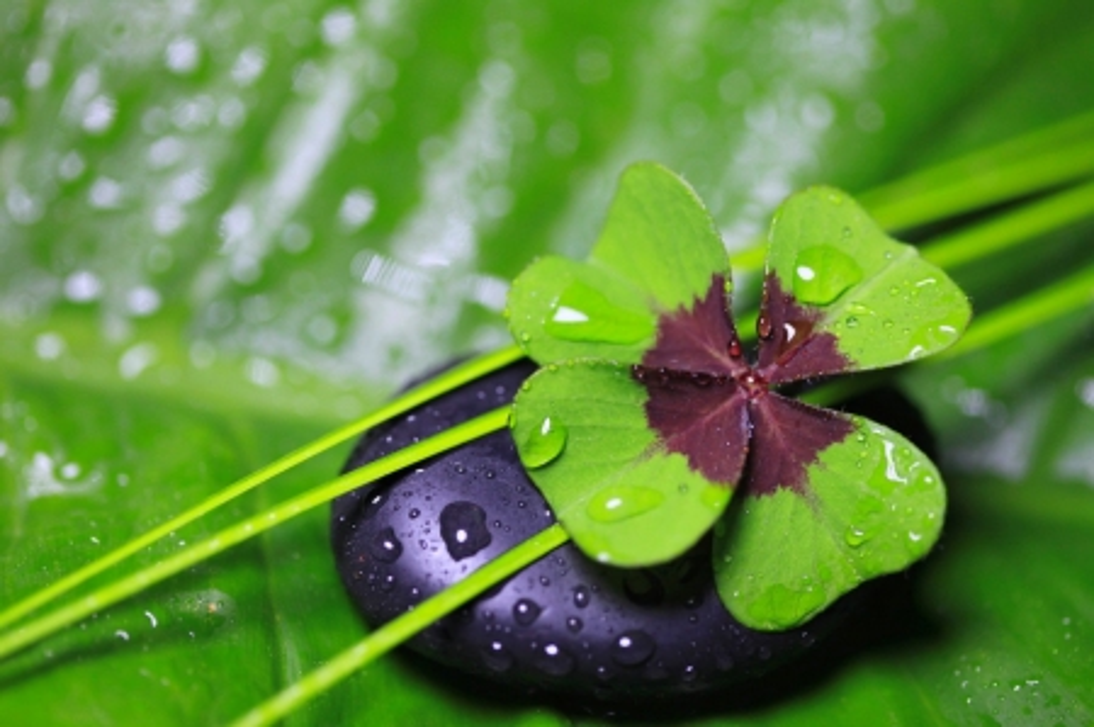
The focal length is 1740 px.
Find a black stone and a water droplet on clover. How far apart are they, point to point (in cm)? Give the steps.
Black stone: at (553, 592), depth ≈ 15.8 cm
Water droplet on clover: at (594, 319), depth ≈ 16.8 cm
Gap across the image ≈ 2.5 cm
Depth gap = 16.8 − 15.8 = 1.0 cm
Distance = √(gap across the image² + depth gap²) = √(2.5² + 1.0²) = 2.7 cm
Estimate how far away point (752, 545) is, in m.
0.16
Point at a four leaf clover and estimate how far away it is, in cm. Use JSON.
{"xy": [723, 407], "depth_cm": 16.0}
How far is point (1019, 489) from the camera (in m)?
0.22
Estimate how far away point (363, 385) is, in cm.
22.0
